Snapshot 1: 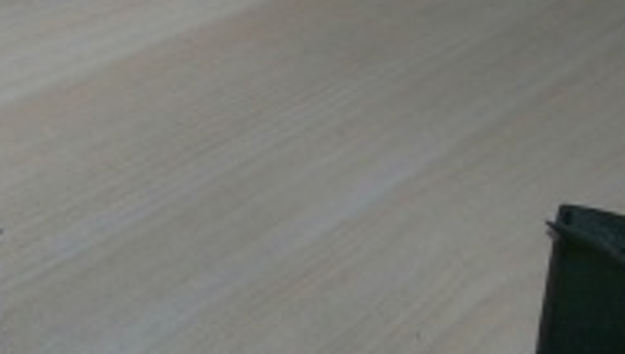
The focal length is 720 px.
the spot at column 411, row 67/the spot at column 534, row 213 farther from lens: the spot at column 411, row 67
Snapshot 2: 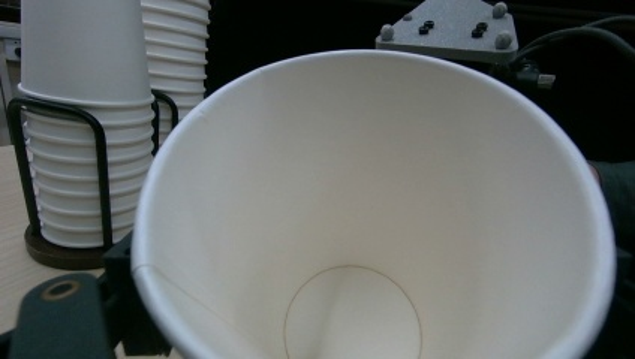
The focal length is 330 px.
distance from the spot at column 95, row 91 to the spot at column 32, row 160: 3.1 inches
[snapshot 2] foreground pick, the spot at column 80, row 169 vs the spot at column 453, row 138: the spot at column 453, row 138
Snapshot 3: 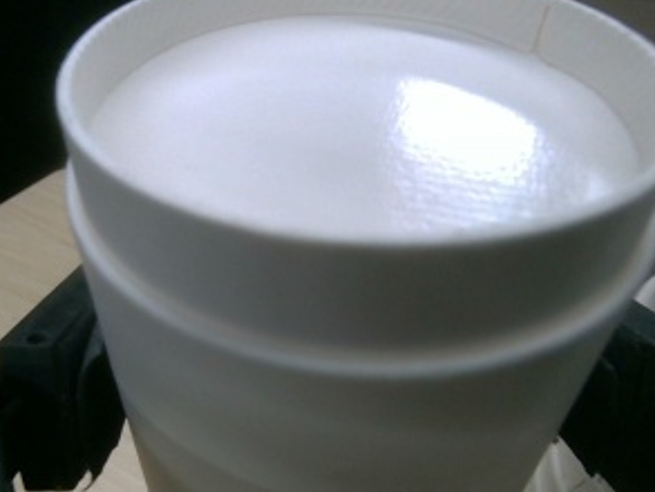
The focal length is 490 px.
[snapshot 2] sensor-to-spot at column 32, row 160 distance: 9.6 inches
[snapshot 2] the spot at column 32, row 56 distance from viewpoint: 8.5 inches
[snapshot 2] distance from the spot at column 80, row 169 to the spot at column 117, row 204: 1.5 inches
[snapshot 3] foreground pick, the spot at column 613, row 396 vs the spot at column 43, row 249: the spot at column 613, row 396
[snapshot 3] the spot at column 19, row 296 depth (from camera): 15.7 inches
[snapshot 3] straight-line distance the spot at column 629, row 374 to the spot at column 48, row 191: 22.9 inches
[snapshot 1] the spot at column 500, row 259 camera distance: 7.1 inches
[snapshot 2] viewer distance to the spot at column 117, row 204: 10.3 inches
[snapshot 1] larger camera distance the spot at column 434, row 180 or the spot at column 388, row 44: the spot at column 388, row 44
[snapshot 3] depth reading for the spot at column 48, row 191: 20.6 inches
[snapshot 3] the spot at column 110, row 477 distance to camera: 11.4 inches
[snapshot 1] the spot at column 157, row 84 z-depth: 7.8 inches
